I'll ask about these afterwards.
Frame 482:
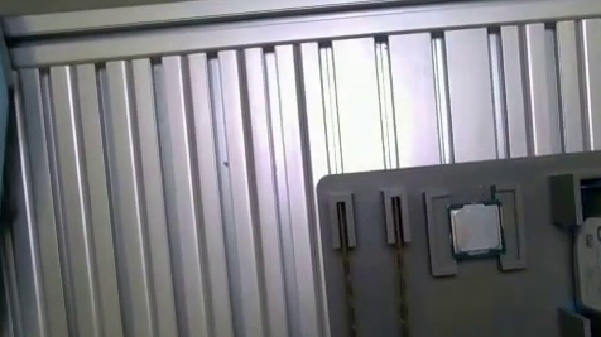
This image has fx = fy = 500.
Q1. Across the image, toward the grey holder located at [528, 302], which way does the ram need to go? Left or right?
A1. right

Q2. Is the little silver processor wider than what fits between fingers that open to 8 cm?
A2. no

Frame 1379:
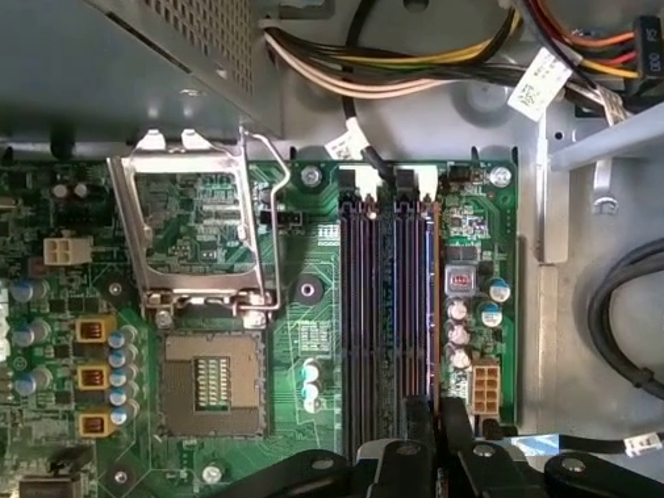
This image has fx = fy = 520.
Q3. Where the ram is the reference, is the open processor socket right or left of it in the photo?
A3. left

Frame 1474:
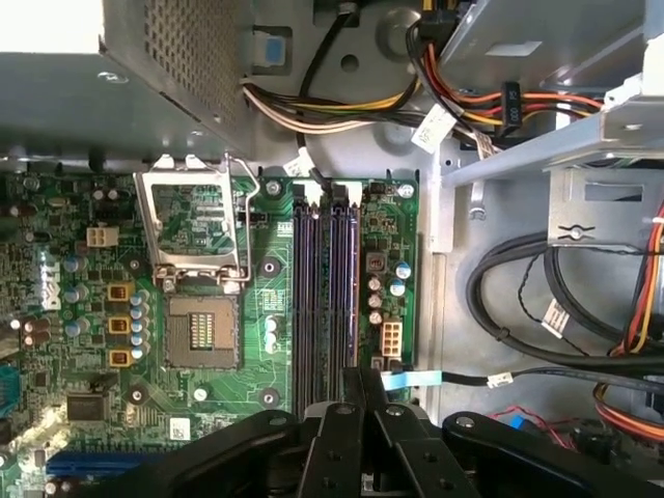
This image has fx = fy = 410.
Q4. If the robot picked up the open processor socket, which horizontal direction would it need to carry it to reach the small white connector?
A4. right

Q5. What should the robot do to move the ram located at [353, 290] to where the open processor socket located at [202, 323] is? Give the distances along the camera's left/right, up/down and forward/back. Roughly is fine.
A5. 8 cm left, 2 cm down, 2 cm forward

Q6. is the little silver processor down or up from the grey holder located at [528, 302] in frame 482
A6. up

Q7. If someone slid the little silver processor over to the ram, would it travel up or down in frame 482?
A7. down

